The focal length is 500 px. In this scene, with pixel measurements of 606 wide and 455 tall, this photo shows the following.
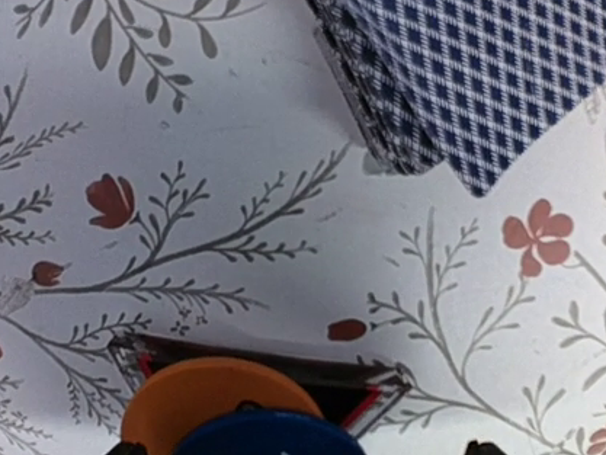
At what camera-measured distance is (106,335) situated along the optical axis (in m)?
0.110

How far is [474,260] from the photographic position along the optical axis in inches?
4.29

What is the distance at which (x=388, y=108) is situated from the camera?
2.88 inches

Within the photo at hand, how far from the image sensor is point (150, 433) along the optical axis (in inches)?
3.94

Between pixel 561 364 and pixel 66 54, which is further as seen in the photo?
pixel 561 364

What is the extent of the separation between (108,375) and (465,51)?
0.106 m

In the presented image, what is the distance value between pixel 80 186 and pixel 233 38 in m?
0.046

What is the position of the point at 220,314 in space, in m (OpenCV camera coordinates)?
(-0.019, 0.020, 0.110)

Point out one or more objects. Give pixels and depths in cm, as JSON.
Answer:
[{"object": "orange blind button", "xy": [180, 404], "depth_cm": 9.9}, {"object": "flowered bench", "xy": [19, 167], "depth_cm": 9.9}, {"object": "small black triangular marker", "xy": [345, 385], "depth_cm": 11.1}]

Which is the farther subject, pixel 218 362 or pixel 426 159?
pixel 218 362

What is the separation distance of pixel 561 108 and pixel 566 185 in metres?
0.036

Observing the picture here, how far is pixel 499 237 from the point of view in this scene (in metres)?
0.108

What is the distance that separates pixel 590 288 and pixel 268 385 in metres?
0.084

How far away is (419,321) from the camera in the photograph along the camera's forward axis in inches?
4.41

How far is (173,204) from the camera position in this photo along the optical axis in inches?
4.05

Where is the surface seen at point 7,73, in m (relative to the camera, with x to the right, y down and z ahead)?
(-0.066, -0.034, 0.094)

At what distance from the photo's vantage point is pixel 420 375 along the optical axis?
0.116m
